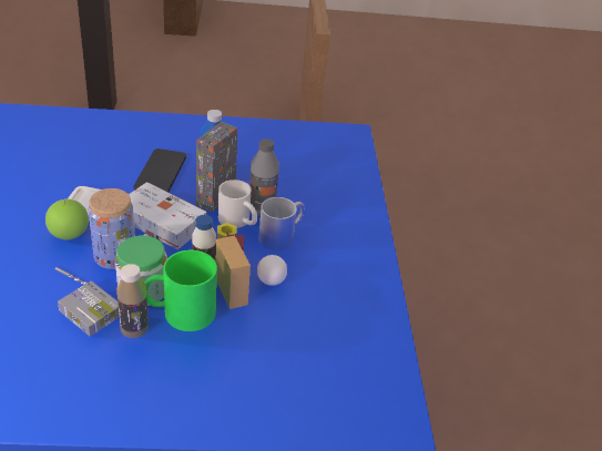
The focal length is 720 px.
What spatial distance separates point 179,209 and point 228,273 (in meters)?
0.249

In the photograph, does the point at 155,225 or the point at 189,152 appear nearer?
the point at 155,225

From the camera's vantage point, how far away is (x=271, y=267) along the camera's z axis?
1.318 metres

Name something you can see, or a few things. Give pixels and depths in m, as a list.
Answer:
- box (90, 308): 1.234 m
- mug (278, 228): 1.396 m
- bottle (264, 174): 1.443 m

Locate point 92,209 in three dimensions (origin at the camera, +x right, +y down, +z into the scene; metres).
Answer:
(-0.371, -0.028, 1.268)

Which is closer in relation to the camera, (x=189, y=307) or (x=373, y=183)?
(x=189, y=307)

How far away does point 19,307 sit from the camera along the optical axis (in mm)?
1255

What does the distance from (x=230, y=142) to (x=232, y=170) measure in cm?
7.7

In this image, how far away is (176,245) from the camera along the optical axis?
55.08 inches

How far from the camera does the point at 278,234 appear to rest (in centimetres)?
140.5

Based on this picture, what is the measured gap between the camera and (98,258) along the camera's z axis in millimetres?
1335

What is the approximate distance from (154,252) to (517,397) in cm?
126.2

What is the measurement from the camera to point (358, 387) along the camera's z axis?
1.190m

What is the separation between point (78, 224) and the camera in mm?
1365

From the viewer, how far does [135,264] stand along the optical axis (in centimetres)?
122.1

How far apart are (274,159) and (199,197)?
0.611ft

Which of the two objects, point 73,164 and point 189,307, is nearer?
point 189,307

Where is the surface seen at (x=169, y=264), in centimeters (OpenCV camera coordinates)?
(-22.7, 6.7, 123.2)
